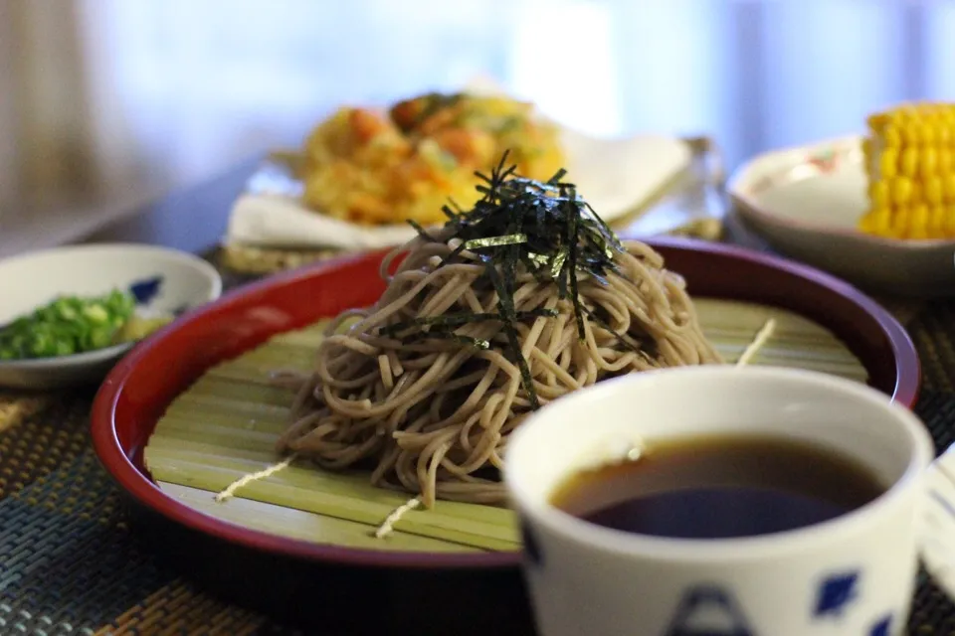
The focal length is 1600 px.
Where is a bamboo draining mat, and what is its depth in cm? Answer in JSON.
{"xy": [349, 502], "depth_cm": 39.5}
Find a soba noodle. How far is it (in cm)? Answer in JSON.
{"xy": [467, 381], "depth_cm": 40.9}
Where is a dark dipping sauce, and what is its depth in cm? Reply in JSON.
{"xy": [721, 488], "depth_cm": 32.0}
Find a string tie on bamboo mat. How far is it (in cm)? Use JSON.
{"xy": [254, 478], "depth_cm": 40.8}
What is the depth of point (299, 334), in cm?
50.4
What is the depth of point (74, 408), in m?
0.48
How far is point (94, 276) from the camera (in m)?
0.58
